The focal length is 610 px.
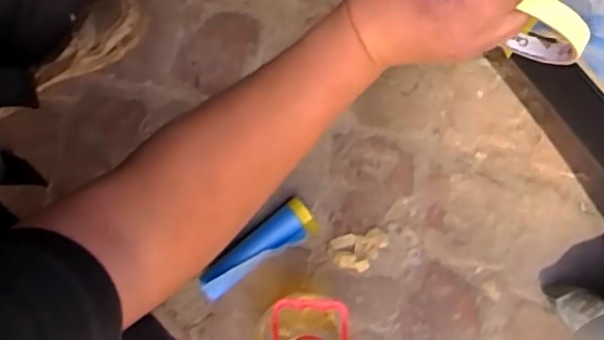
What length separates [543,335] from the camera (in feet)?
2.505

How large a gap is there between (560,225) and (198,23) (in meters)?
0.552

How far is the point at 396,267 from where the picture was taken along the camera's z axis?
0.771 m

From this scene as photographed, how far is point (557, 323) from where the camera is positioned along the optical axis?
76.1 cm

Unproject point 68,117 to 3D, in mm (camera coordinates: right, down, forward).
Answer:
(-316, -72, 815)

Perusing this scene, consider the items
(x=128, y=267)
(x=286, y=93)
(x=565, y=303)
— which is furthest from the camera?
(x=565, y=303)

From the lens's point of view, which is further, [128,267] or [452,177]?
[452,177]

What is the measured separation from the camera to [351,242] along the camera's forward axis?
78.8 cm

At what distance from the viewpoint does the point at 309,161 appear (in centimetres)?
81.1

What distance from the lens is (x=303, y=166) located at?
0.812 metres

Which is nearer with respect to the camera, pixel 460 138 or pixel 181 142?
pixel 181 142

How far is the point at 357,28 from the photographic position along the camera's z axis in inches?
16.40

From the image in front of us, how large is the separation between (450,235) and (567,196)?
0.158 metres

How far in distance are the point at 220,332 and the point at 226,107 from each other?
0.445m

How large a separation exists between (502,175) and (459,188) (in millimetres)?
58

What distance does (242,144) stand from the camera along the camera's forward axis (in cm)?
40.6

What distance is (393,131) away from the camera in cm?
81.8

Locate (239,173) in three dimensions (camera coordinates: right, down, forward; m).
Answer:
(-0.041, 0.002, 0.402)

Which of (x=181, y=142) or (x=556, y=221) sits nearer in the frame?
(x=181, y=142)

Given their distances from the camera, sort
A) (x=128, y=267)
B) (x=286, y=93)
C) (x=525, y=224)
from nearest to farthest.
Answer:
(x=128, y=267) → (x=286, y=93) → (x=525, y=224)

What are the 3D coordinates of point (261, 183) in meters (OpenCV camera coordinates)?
(-0.027, 0.009, 0.411)

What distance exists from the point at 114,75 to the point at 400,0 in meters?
0.546

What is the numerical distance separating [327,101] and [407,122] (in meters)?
0.416
